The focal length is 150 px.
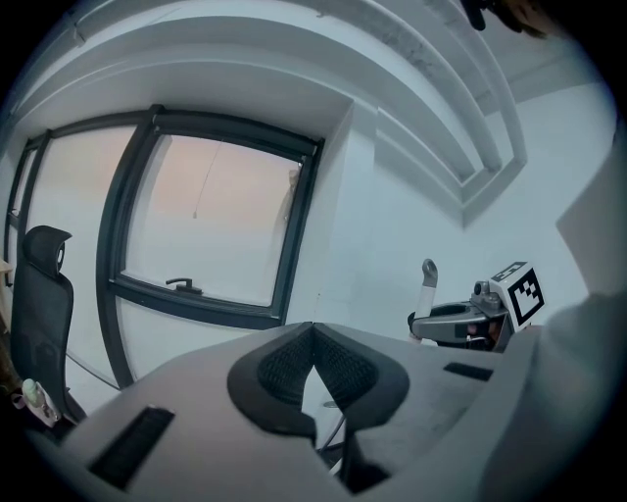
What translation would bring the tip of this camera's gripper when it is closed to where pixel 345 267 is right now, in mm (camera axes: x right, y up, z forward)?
(80, 9, 278)

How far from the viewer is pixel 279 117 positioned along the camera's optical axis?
532 millimetres

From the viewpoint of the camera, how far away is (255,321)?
0.588 m

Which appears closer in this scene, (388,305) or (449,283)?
(388,305)

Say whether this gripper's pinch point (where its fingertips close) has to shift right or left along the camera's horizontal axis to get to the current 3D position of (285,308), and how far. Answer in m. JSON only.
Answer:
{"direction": "left", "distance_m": 0.123}

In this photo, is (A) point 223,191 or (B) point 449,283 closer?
(A) point 223,191

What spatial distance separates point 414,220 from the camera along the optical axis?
0.556 meters

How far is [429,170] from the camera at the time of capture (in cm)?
61.7

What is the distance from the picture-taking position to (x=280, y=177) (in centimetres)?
66.3

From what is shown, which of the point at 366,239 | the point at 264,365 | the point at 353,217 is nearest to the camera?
the point at 264,365

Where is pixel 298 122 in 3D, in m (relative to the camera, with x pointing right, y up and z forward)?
(-0.064, 0.591, 0.553)

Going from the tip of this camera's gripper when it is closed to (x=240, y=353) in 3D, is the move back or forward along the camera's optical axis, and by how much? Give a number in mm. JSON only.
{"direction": "back", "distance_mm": 50}

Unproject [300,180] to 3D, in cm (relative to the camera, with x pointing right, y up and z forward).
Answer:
(-5.5, 32.3, 64.7)

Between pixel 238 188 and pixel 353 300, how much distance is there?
2.148ft

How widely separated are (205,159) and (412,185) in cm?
95.1

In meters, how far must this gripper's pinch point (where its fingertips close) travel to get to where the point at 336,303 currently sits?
0.293

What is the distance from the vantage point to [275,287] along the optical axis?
24.79 inches

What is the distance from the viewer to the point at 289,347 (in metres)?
0.077

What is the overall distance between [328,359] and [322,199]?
477mm

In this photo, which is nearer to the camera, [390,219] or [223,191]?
[390,219]

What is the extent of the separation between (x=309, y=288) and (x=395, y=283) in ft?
1.108

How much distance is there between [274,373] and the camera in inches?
2.44

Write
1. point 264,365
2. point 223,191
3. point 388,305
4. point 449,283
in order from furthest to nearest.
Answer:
point 449,283
point 223,191
point 388,305
point 264,365

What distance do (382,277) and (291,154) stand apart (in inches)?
26.26

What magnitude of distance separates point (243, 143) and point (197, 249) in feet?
1.706

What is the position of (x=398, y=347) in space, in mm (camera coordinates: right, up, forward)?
(43, -48, 60)

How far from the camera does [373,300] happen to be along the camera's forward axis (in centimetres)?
48.4
